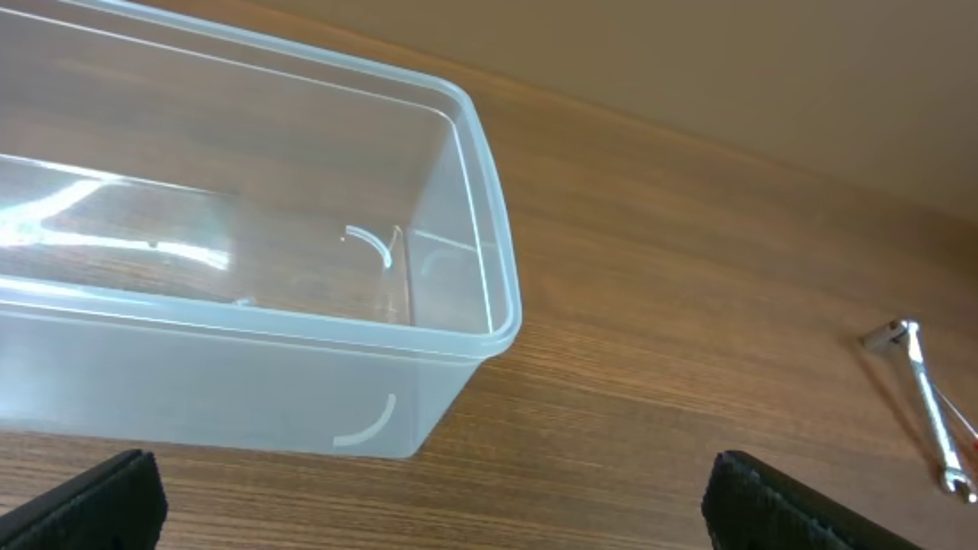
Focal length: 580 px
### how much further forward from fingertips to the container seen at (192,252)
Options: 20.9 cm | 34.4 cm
20.9 cm

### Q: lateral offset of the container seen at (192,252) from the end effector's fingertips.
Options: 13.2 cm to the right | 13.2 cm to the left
13.2 cm to the left

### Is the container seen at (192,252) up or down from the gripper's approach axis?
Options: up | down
down

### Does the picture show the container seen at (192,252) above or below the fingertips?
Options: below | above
above

